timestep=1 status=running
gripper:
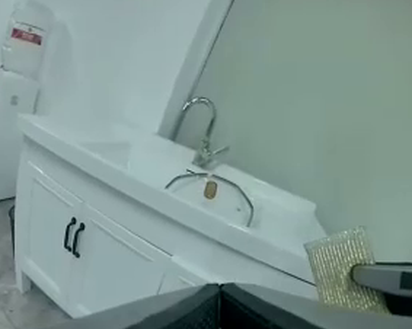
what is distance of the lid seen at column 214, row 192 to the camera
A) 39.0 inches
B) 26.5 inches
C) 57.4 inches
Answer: B)
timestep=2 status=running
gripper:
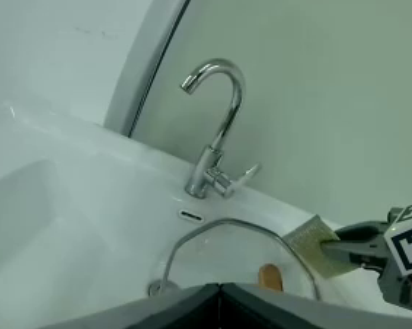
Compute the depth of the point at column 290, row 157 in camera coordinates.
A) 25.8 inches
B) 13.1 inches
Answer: A)
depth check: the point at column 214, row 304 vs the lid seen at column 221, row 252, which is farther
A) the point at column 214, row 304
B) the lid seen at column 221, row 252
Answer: B)
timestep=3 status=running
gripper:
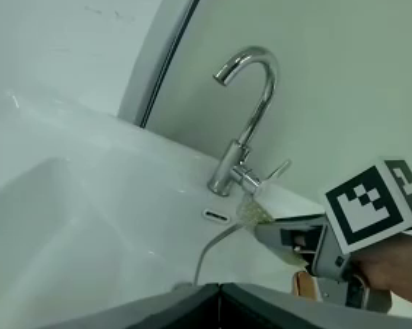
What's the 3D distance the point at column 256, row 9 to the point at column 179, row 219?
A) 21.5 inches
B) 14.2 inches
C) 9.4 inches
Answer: A)
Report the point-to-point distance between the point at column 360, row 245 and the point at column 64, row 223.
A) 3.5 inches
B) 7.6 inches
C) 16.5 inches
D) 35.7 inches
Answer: C)
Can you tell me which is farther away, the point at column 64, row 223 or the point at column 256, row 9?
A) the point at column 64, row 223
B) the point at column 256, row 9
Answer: B)
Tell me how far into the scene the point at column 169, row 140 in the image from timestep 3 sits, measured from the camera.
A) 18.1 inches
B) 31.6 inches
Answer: A)
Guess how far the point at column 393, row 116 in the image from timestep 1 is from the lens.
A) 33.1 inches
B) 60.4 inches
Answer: A)
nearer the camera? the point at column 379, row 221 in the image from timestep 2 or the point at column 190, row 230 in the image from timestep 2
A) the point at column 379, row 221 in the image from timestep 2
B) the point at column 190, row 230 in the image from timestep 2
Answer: A)
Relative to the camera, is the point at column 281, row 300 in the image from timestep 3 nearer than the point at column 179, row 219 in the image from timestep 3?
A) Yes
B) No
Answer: A)
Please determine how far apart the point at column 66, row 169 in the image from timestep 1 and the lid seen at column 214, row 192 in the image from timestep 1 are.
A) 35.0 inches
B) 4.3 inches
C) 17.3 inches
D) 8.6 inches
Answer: C)
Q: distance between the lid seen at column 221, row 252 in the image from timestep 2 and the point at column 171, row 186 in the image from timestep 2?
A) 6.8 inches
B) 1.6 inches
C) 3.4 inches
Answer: A)
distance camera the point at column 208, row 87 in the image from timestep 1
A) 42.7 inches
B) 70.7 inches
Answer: A)
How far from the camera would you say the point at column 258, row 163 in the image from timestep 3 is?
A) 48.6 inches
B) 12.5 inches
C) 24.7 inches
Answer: C)
